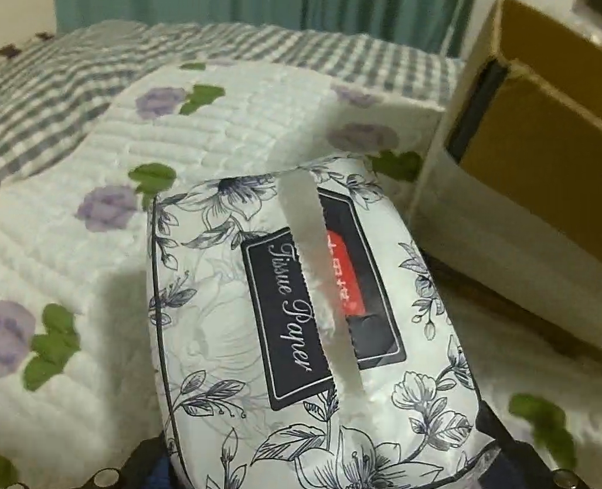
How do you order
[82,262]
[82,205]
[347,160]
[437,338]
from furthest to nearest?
1. [82,205]
2. [82,262]
3. [347,160]
4. [437,338]

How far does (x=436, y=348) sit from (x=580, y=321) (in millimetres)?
95

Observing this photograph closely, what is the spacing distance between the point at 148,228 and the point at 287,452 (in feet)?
0.263

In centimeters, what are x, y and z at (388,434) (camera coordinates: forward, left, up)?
(7.0, -1.9, -4.2)

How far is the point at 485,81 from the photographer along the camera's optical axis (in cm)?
8.8

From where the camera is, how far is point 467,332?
0.498ft

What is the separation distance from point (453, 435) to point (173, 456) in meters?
0.068

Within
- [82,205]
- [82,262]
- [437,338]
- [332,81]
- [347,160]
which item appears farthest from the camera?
[332,81]

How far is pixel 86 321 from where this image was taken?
145 mm

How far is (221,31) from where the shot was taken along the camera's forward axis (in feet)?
1.418

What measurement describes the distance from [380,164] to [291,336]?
158mm

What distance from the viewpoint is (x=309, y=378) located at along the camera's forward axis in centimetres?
7.7

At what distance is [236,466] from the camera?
0.067 metres

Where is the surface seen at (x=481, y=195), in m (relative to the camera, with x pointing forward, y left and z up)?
(0.111, -0.060, 0.019)

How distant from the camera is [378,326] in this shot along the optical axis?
85 mm

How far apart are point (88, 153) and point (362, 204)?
0.727 ft

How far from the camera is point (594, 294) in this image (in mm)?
108

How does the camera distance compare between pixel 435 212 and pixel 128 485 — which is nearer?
pixel 128 485

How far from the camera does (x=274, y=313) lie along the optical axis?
0.287 ft

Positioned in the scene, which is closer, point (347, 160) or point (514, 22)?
point (347, 160)

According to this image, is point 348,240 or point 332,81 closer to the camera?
point 348,240

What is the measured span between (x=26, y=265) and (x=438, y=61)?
1.454ft

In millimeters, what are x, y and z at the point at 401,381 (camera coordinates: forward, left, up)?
(78, -23, -32)
